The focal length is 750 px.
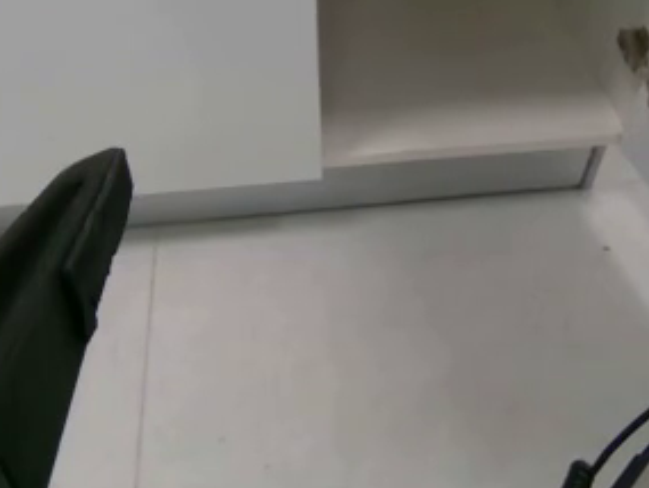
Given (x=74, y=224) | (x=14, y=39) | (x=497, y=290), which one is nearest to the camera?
(x=74, y=224)

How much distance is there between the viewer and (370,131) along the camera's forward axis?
0.867 meters

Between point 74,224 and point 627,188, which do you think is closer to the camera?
point 74,224

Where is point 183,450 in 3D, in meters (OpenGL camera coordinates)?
(-0.140, -0.208, -0.756)

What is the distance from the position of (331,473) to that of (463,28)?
0.591 meters

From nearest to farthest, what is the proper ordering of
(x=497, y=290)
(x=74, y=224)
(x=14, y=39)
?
(x=74, y=224)
(x=14, y=39)
(x=497, y=290)

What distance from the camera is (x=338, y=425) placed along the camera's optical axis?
767 mm

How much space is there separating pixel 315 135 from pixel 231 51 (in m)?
0.139

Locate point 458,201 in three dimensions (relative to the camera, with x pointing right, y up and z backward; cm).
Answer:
(17.3, 5.3, -93.2)

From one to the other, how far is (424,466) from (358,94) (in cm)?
44.1

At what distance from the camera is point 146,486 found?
736 millimetres

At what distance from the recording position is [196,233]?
3.005 ft

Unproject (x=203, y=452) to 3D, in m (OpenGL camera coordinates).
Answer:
(-0.119, -0.209, -0.754)

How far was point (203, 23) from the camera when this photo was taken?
0.680 meters

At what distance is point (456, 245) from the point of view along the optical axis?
896mm

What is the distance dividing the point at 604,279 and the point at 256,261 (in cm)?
41.6

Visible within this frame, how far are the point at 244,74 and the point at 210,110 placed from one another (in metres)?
0.056

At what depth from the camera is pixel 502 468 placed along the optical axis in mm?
732

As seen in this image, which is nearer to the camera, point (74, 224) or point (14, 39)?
point (74, 224)

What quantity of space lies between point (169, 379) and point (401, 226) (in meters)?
0.329

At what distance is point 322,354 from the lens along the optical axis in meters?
0.815

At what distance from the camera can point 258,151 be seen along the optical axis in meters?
0.804
